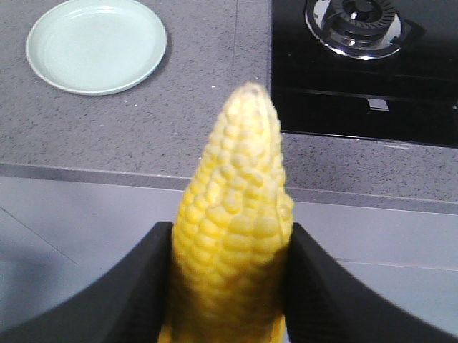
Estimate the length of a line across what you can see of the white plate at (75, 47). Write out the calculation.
Physical size ~ 20.5 cm
Endpoints: (26, 47), (164, 47)
Apparent size = 164 - 26 = 138 px
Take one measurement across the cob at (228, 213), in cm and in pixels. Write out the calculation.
Physical size ~ 3.4 cm
Endpoints: (178, 210), (292, 219)
Apparent size = sqrt((292 - 178)**2 + (219 - 210)**2) = 114 px
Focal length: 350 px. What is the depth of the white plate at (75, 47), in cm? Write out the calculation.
Distance from the camera = focal length * physical size / apparent size = 350 * 20.5 / 138 = 52.0 cm
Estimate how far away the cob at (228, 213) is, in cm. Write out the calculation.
Distance from the camera = focal length * physical size / apparent size = 350 * 3.4 / 114 = 10.4 cm
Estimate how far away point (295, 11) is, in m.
0.627
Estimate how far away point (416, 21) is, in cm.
63.7
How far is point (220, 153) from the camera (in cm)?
10.3
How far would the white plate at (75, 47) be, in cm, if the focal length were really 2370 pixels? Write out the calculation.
Distance from the camera = focal length * physical size / apparent size = 2370 * 20.5 / 138 = 352.1 cm
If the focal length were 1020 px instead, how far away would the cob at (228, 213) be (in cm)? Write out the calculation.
Distance from the camera = focal length * physical size / apparent size = 1020 * 3.4 / 114 = 30.4 cm
